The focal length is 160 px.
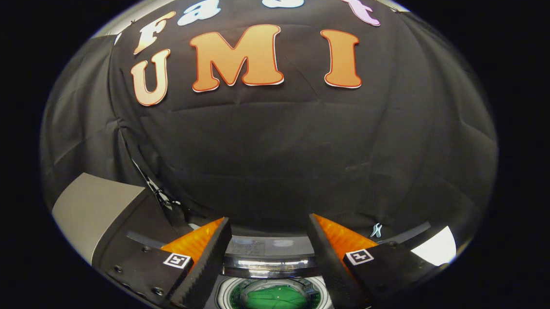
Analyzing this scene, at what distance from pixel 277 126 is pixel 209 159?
386mm

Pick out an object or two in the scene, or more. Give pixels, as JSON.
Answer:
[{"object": "green clothes", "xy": [276, 298]}, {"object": "washing machine", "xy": [271, 261]}]

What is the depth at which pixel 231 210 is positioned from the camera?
928 millimetres

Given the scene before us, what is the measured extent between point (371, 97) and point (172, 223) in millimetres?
1635

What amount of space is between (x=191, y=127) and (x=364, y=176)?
0.934m

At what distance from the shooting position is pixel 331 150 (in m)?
0.700

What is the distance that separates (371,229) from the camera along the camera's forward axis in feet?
3.061

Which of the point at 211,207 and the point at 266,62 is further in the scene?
the point at 211,207

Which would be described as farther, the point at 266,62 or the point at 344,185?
the point at 344,185

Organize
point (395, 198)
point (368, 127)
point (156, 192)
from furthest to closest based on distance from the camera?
1. point (156, 192)
2. point (395, 198)
3. point (368, 127)

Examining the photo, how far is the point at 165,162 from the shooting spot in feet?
2.695

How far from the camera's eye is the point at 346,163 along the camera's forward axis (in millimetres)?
728

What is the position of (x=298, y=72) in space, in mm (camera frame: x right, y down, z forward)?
(96, -376, 556)

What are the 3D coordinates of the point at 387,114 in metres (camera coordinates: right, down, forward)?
(0.543, -0.223, 0.599)

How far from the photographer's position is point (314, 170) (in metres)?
0.749

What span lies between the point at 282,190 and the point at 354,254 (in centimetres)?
75.8

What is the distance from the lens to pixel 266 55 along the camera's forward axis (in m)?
0.521

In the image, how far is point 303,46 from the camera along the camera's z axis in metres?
0.497
